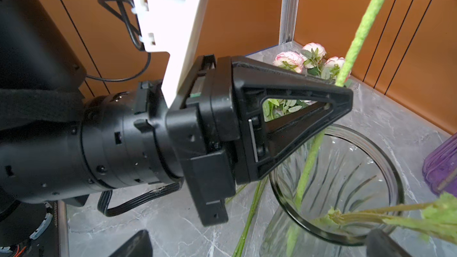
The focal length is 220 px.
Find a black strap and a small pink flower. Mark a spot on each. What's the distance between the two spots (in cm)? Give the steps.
Black strap: pixel (41, 105), depth ≈ 10.2 cm
Small pink flower: pixel (289, 59), depth ≈ 54.6 cm
Difference across the image ≈ 21.8 cm
Depth difference = 54.6 − 10.2 = 44.4 cm
Total distance = √(difference across the image² + depth difference²) = √(21.8² + 44.4²) = 49.5 cm
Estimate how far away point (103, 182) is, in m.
0.126
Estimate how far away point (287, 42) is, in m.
0.863
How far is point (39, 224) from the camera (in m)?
0.321
